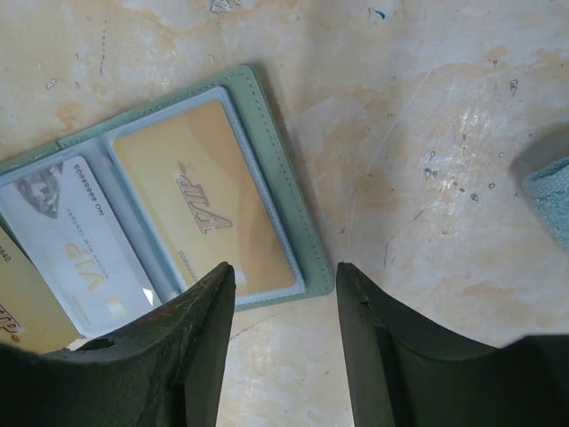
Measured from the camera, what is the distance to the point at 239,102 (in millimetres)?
155

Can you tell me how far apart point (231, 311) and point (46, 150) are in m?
0.119

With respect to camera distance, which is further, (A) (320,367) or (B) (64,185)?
(A) (320,367)

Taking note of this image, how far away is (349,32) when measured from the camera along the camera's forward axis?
0.138 meters

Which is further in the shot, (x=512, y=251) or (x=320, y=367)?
(x=320, y=367)

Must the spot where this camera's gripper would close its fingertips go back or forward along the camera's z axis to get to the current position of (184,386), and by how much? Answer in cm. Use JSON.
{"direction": "back", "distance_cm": 7.1}

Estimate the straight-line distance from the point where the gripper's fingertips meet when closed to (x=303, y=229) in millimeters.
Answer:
26

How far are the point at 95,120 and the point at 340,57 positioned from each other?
0.365 ft

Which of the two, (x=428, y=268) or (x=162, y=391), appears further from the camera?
(x=428, y=268)

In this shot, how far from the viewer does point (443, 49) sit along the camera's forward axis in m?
0.133

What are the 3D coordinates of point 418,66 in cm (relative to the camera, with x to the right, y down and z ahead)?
(4.8, -5.3, 13.7)

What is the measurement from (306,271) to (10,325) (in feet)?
0.505

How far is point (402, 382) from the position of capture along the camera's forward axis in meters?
0.064

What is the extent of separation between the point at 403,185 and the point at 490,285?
0.059m

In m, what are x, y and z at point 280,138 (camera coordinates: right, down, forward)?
(-0.001, -0.031, 0.158)

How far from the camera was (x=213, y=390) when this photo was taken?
10.9 centimetres

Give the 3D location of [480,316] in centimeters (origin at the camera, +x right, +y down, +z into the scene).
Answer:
(8.8, 4.6, 16.8)

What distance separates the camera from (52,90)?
0.567 ft

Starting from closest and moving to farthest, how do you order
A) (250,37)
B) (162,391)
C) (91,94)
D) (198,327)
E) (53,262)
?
(162,391), (198,327), (250,37), (91,94), (53,262)

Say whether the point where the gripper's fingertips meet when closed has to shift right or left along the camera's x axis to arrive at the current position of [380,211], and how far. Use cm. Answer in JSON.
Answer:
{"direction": "right", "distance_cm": 3.9}

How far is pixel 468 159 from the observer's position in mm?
145

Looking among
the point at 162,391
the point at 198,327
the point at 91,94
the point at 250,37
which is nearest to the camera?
the point at 162,391

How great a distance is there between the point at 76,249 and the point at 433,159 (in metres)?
0.170

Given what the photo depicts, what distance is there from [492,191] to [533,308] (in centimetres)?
5.8

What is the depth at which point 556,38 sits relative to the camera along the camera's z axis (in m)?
0.124

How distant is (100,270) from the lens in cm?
19.2

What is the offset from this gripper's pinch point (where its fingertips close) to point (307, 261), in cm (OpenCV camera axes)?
(0.9, 0.0, 2.5)
